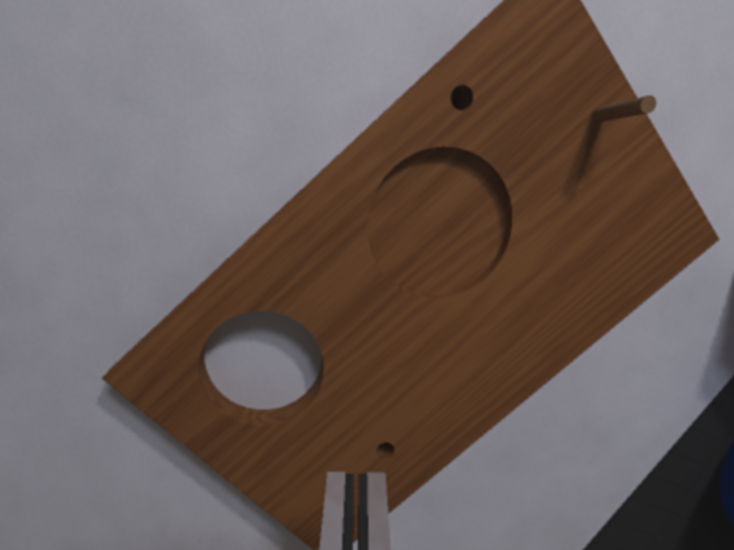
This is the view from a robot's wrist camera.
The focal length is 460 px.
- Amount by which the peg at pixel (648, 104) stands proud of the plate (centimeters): 2.1 centimeters
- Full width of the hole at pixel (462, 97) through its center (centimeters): 0.7 centimeters
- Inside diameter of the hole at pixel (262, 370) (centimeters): 4.1 centimeters
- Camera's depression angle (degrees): 75°
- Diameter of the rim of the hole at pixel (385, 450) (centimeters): 0.7 centimeters
